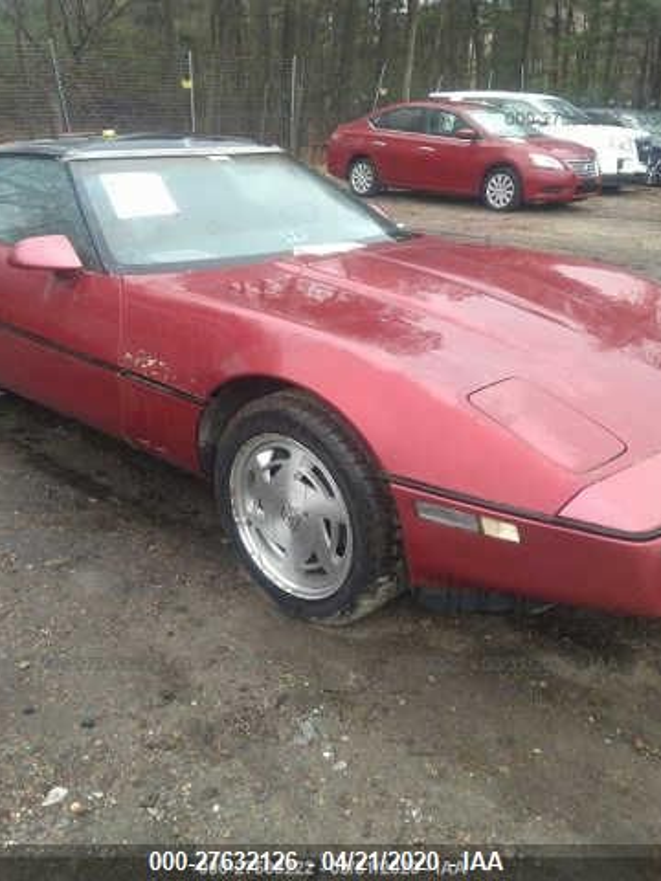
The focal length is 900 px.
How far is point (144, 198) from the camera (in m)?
3.525
